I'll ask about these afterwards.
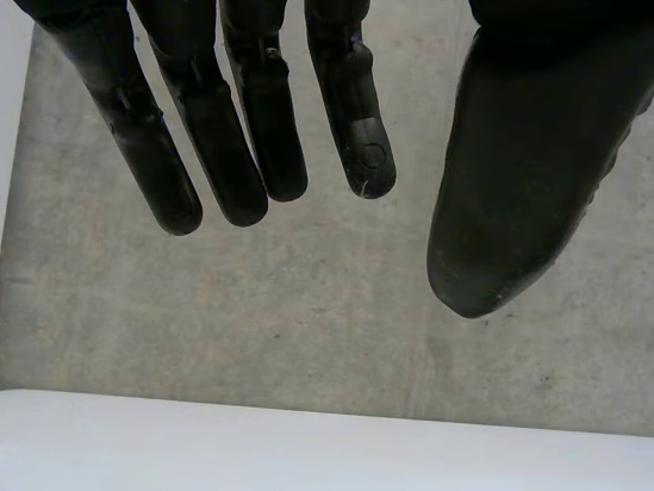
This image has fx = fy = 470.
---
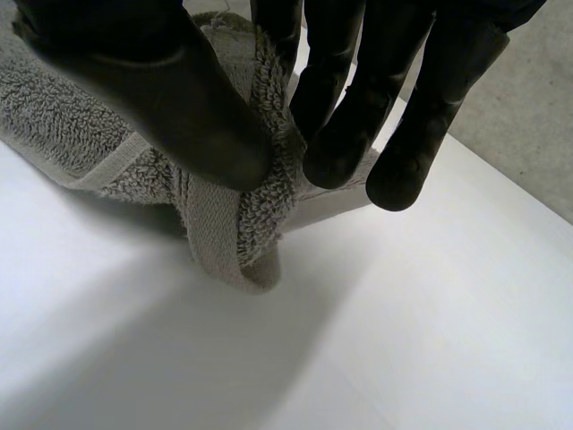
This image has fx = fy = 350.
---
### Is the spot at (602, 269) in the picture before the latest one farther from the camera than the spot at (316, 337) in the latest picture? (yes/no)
Yes

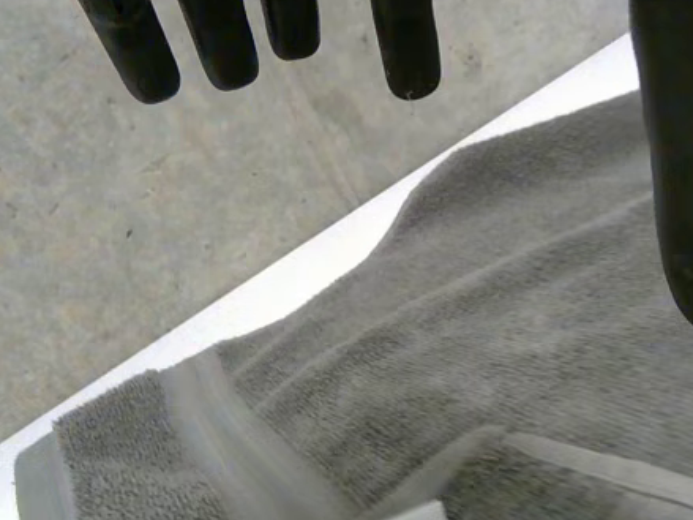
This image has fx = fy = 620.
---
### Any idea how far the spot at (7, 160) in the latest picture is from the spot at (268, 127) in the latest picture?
About 23.1 cm

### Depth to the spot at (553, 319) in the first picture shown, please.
About 71.0 cm

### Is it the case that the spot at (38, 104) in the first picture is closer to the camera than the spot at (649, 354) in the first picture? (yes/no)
Yes

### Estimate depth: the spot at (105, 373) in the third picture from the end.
About 60.8 cm

